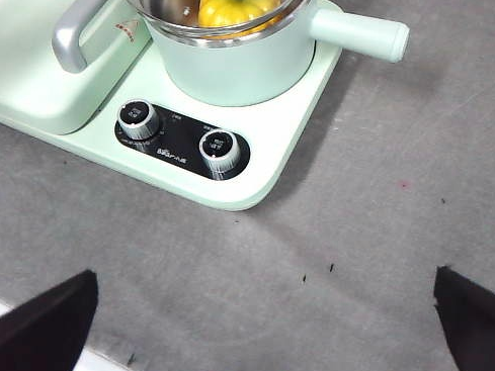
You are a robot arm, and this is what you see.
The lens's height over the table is 40 cm.
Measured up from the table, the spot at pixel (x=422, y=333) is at 0 cm.
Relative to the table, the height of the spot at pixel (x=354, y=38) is 11 cm.
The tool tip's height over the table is 28 cm.
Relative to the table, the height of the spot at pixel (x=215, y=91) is 7 cm.
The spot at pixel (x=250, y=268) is 0 cm above the table.
